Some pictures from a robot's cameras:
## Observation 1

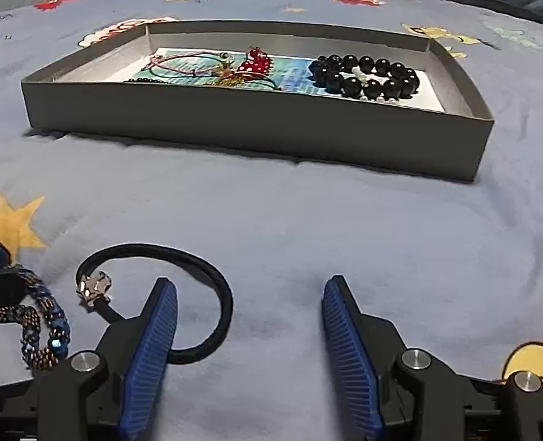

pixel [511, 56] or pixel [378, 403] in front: pixel [378, 403]
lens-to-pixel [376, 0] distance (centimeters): 71.9
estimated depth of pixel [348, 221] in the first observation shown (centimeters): 15.5
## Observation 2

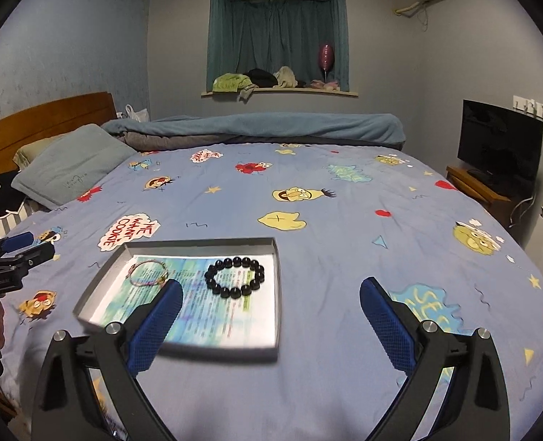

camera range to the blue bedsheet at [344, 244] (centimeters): 37.6
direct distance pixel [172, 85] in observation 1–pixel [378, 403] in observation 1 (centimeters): 17.5
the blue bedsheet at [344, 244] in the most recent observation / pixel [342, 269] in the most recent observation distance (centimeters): 6.6
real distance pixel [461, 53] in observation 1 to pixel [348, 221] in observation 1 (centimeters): 38.0
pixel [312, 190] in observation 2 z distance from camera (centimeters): 58.9
